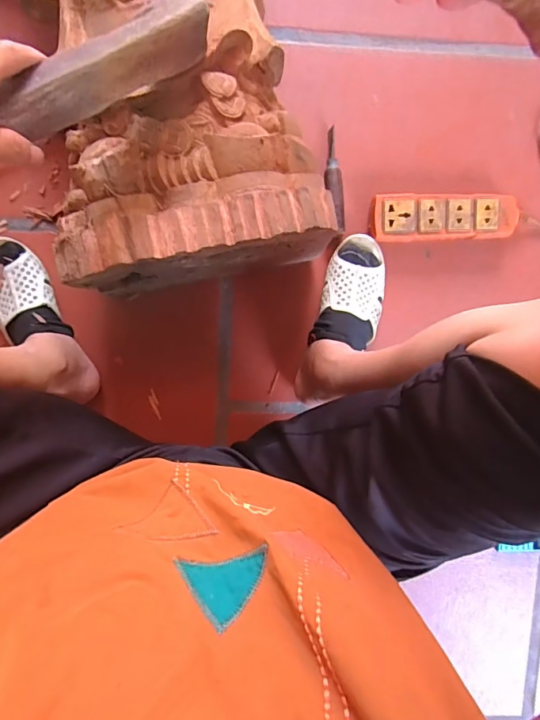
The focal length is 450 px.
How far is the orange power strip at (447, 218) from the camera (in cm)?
63.4
